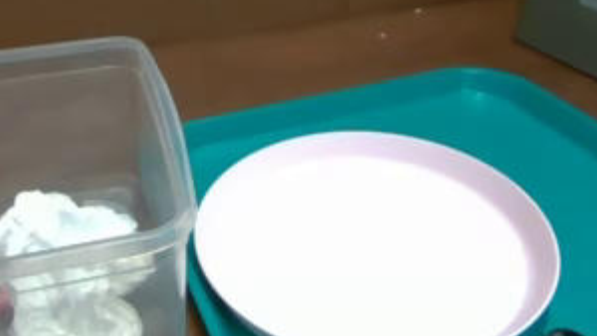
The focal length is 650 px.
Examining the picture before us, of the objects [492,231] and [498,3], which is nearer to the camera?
[492,231]

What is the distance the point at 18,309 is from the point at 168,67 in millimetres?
362

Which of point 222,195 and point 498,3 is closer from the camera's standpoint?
point 222,195

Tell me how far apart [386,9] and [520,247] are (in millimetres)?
377

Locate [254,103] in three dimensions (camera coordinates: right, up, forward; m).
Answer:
(-0.036, 0.052, 0.514)

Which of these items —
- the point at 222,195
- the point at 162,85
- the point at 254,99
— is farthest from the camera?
the point at 254,99

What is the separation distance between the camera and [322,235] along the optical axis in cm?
37.3

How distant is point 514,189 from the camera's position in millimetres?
383

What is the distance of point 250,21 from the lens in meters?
0.626

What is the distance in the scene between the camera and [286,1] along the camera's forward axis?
0.629 metres

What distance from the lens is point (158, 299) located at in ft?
0.790

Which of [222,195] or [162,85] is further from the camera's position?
[222,195]

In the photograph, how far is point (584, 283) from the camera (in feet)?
1.169

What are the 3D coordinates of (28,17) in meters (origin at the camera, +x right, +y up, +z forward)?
(-0.240, 0.134, 0.547)

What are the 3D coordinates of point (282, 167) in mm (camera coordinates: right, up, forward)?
(-11, 1, 408)

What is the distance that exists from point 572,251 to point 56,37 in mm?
446

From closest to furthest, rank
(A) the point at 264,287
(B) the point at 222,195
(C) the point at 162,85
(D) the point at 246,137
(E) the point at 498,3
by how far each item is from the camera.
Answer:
(C) the point at 162,85
(A) the point at 264,287
(B) the point at 222,195
(D) the point at 246,137
(E) the point at 498,3

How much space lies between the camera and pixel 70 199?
38.0cm

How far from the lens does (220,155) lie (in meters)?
0.442

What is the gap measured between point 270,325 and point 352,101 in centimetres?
22.8

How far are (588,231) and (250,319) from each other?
0.209 m

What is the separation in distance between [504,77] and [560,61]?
0.102 m

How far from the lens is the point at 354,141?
0.426m
